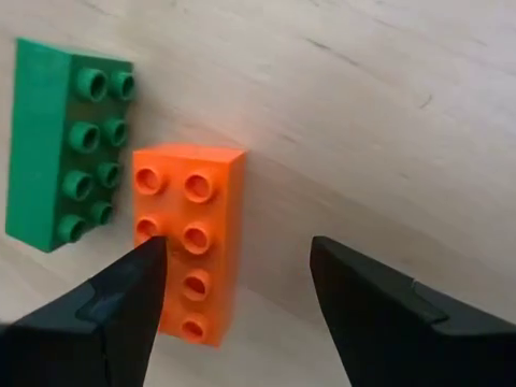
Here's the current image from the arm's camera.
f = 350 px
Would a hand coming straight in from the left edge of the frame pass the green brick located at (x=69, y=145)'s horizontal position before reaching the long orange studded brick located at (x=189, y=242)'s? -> yes
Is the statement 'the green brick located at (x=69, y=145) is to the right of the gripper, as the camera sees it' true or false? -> false
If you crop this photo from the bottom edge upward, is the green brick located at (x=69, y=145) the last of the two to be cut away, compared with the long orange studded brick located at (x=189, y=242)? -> yes
